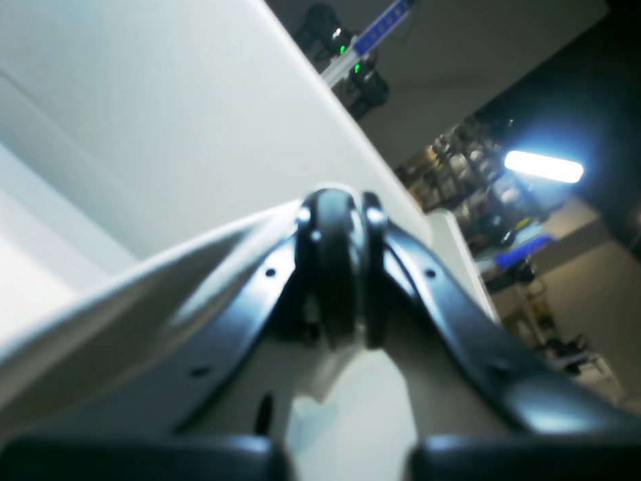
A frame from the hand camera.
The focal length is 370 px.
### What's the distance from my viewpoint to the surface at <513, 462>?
4 cm

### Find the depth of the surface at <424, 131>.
222 cm

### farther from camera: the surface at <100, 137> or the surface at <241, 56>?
the surface at <100, 137>

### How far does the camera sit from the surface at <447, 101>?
210 cm

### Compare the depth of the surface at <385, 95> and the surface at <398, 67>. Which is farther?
the surface at <398, 67>

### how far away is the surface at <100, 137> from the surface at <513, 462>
67 cm

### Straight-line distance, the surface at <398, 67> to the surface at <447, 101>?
34 cm

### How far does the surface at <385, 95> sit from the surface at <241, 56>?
82 cm

